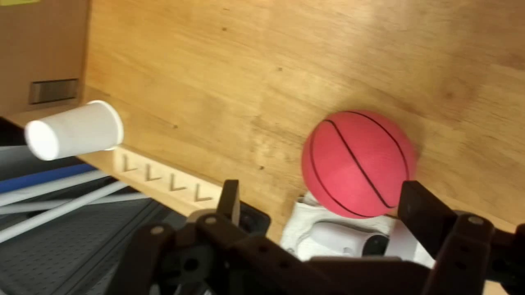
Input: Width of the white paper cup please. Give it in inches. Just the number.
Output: 2.8
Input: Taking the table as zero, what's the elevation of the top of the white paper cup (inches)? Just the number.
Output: 4.3
